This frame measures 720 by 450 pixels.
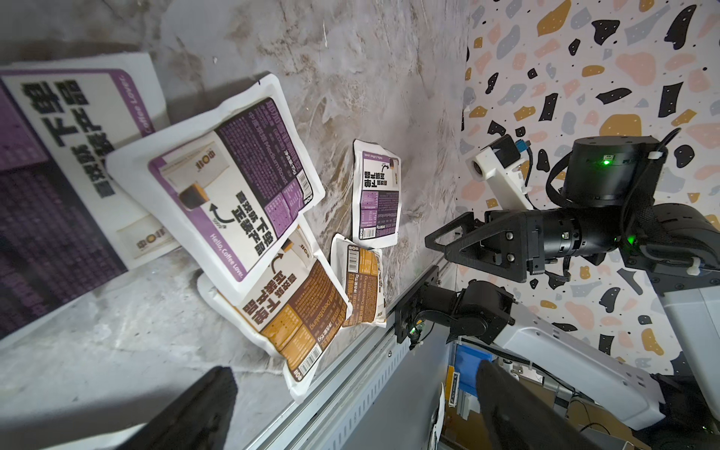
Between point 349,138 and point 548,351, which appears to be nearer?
point 349,138

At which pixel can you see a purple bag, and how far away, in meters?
[233, 187], 0.156 meters

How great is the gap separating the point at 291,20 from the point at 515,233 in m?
0.27

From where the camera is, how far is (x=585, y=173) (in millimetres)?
249

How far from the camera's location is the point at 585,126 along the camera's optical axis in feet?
1.76

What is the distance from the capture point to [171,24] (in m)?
0.13

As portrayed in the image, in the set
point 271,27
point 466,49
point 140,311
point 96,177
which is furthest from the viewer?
point 466,49

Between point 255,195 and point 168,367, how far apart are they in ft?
0.36

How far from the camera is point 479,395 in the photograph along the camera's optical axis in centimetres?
9.2

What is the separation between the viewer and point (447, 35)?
456mm

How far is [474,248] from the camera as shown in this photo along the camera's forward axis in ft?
0.96

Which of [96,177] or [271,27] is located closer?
[96,177]

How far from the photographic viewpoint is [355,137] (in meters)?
0.28

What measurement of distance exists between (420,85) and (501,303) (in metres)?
0.35

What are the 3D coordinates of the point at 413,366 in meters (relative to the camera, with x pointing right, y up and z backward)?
(0.120, -0.257, -0.524)

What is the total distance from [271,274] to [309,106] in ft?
0.45

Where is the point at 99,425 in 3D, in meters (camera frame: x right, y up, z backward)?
(-0.132, -0.092, -0.129)

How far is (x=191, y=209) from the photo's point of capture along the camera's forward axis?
138mm
